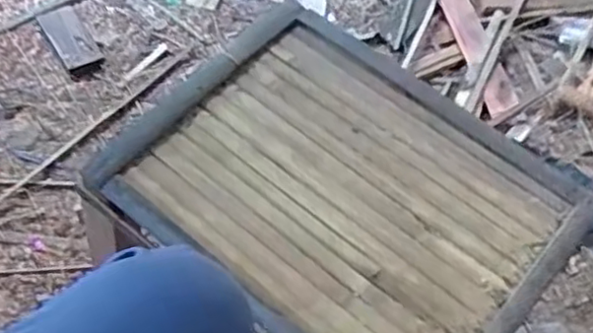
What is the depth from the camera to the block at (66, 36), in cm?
116.6
